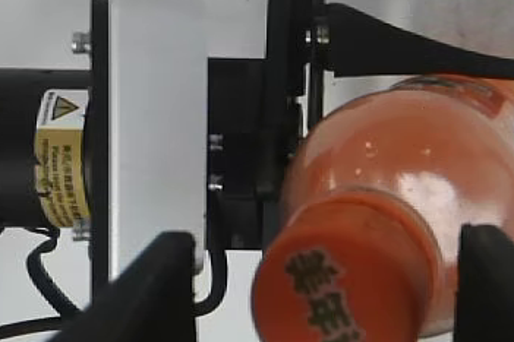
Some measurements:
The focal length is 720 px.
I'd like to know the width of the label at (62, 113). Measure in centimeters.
roughly 1.4 centimeters
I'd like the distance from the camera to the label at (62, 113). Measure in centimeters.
roughly 22.6 centimeters
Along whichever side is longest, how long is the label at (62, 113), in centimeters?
roughly 4.5 centimeters
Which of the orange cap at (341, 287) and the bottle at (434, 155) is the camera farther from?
the bottle
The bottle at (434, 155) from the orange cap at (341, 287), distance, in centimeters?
roughly 4.5 centimeters
